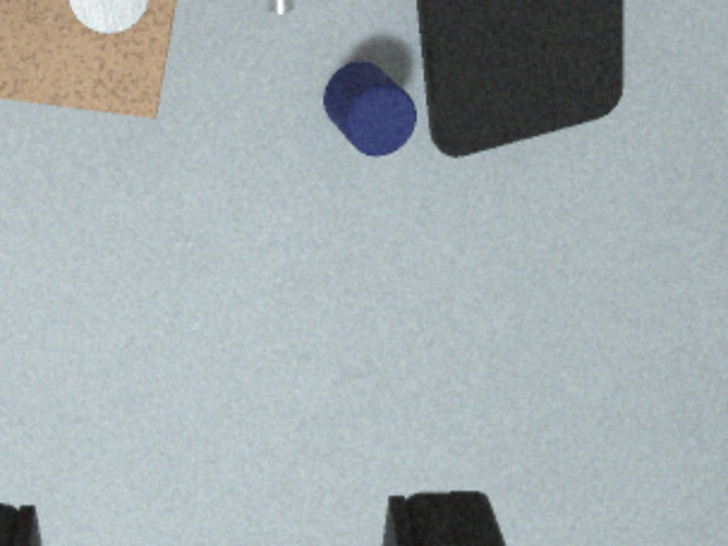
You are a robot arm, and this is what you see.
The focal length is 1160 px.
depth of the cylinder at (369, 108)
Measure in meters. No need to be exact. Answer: 0.40 meters
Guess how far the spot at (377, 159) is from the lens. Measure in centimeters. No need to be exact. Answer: 45 centimeters
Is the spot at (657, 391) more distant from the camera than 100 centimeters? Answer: nope
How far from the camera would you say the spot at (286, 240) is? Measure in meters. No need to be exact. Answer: 0.45 meters
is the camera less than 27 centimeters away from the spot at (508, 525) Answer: nope
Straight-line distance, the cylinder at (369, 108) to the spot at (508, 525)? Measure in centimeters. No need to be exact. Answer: 24 centimeters
